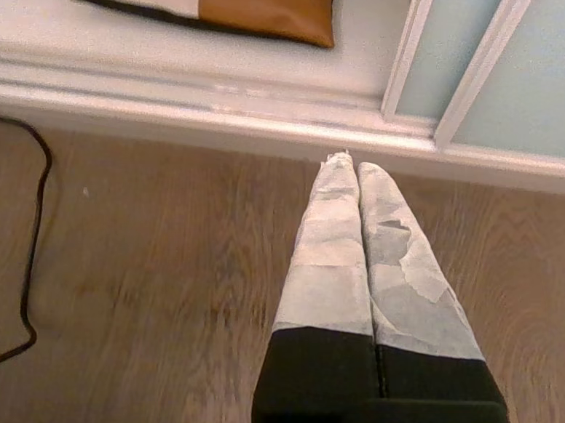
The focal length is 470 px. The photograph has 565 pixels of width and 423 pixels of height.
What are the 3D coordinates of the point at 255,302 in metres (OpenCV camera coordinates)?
(-0.039, 0.138, 0.715)

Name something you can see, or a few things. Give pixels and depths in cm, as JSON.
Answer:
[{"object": "floor track", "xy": [192, 99], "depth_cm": 76.5}]

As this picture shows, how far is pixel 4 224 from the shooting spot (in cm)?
76.6

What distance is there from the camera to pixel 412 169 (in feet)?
2.575

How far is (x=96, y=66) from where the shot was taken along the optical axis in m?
0.792

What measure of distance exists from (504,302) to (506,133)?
0.867 feet

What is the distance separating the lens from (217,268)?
2.414ft

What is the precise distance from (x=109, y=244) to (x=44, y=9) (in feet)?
1.429

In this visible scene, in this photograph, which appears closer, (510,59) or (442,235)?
(510,59)

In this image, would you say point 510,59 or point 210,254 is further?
point 210,254

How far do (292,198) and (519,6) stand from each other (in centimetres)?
43.3

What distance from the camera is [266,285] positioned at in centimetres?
72.4

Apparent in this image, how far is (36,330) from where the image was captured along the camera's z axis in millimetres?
706

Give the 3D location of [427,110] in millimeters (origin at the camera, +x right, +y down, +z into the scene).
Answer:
(224, -157, 706)

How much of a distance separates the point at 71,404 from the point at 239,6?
0.623 m

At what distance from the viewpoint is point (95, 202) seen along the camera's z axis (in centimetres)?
78.0

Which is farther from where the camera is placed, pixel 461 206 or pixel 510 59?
pixel 461 206

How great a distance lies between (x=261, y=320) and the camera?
2.310ft
